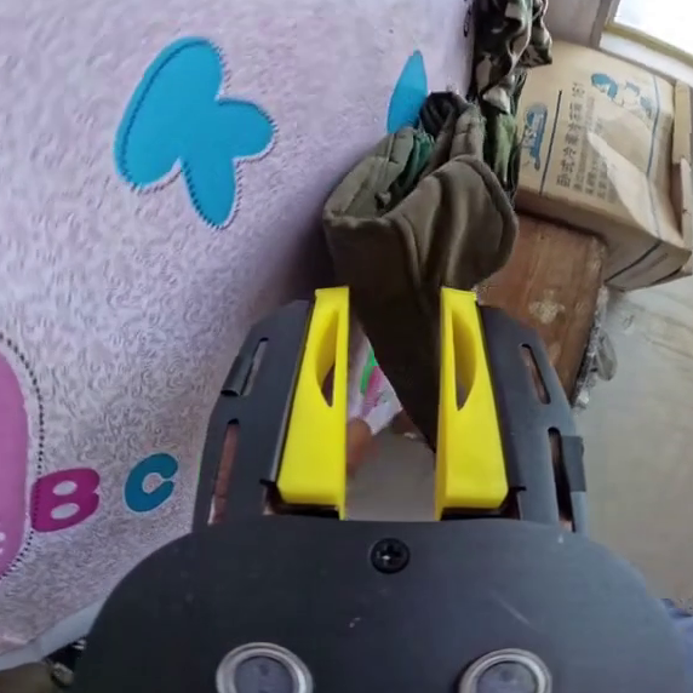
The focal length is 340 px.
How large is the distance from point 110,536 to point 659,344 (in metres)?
2.389

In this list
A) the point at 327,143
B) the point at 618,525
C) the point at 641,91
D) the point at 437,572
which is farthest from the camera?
the point at 618,525

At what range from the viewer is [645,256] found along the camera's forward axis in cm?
110.4

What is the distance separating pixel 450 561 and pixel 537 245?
1.429m

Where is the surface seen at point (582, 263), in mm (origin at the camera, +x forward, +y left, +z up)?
(1146, -956, 314)

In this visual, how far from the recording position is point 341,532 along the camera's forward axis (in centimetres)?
5.5

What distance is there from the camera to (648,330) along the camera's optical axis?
1.524 m

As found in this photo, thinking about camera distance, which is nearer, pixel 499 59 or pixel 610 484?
pixel 499 59

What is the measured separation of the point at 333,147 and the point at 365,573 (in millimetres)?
243

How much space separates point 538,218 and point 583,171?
0.293 m

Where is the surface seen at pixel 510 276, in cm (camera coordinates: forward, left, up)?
(122.0, -64.5, 26.3)

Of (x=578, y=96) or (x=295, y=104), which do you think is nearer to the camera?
(x=295, y=104)

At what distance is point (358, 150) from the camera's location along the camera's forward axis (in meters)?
0.245

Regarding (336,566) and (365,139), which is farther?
(365,139)

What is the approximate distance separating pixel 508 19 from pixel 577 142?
0.987 meters

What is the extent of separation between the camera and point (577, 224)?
1142mm

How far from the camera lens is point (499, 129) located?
2.210 feet

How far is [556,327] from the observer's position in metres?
1.189

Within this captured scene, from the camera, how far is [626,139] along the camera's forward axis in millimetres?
1037

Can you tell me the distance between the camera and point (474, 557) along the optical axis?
4.9 cm

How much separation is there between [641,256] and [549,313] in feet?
1.877

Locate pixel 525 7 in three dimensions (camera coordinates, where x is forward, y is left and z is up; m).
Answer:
(0.363, -0.319, 0.612)

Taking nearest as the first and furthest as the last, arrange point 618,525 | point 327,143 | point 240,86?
point 240,86 → point 327,143 → point 618,525
